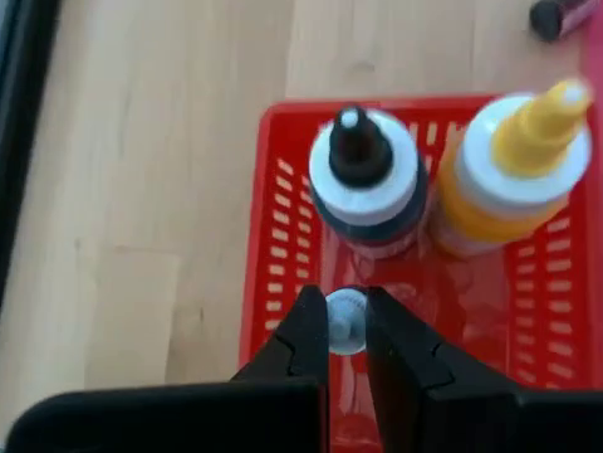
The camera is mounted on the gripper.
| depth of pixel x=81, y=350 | 21.8 cm. |
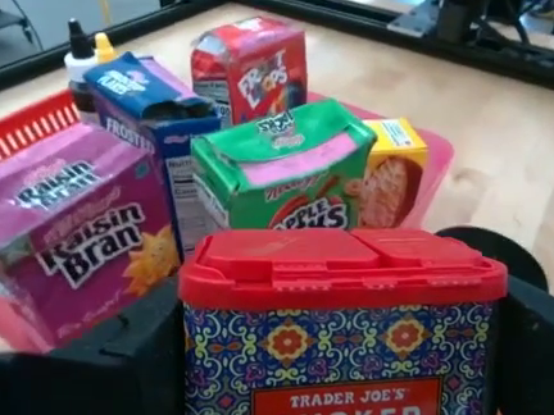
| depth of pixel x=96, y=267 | 19.0 cm. |
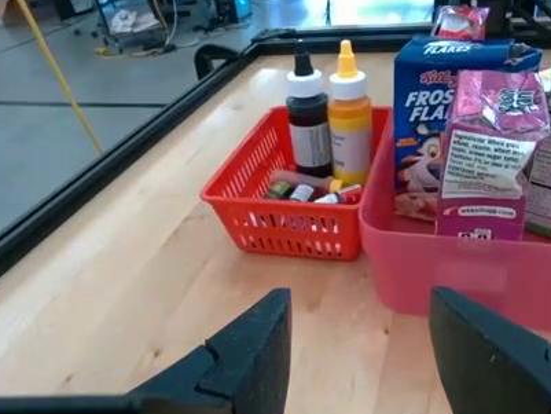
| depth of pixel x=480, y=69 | 24.8 cm. |
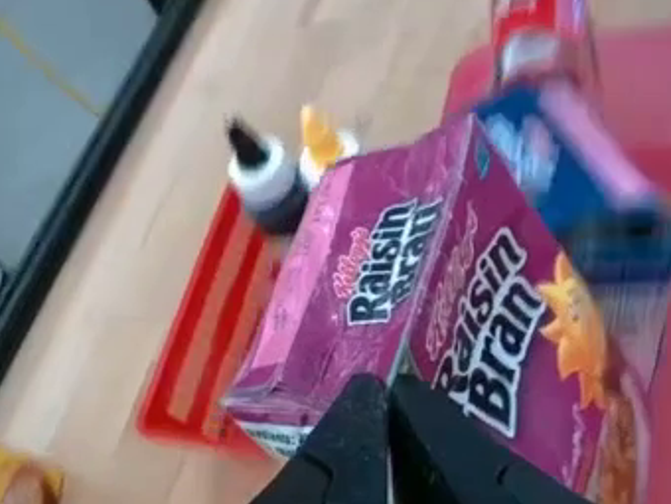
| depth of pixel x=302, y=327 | 12.6 cm. |
